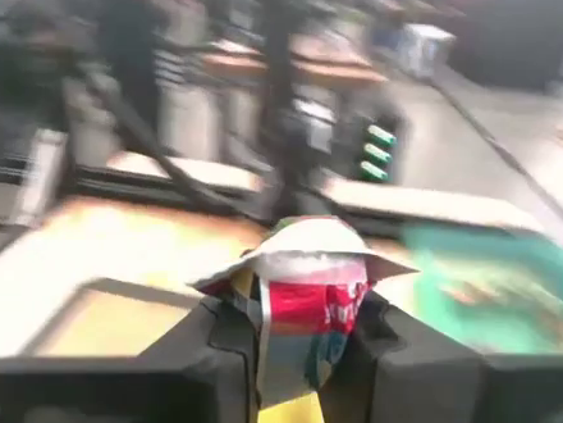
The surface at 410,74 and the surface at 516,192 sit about 246.5 cm from each other.
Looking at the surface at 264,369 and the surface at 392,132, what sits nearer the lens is the surface at 264,369.
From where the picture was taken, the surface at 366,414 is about 6.9 cm away.
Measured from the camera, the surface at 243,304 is 7.3 cm away.
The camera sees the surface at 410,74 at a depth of 487.5 cm.
